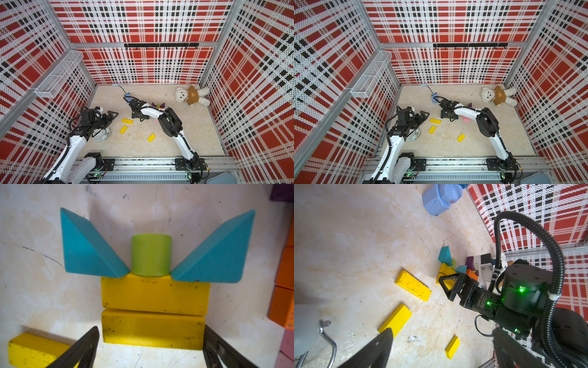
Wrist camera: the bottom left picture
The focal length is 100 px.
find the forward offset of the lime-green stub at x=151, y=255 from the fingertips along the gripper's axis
0.016 m

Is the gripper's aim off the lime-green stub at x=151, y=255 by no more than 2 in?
No

